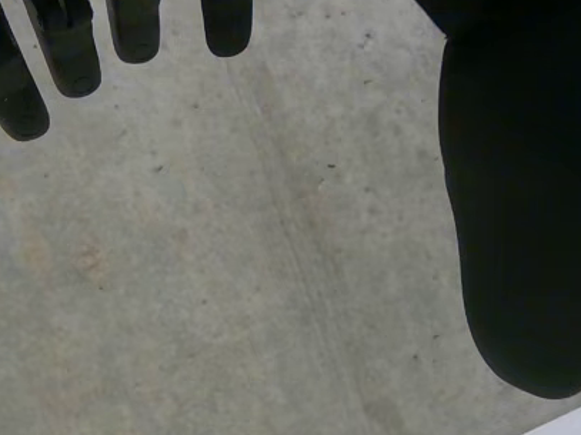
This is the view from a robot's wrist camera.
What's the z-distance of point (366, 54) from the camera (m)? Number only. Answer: 0.769
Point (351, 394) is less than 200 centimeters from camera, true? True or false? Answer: True
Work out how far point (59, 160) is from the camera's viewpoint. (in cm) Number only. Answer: 65.0
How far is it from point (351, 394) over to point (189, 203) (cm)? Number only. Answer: 31.7
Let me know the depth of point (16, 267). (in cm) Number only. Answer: 62.2
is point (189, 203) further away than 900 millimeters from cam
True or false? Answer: False
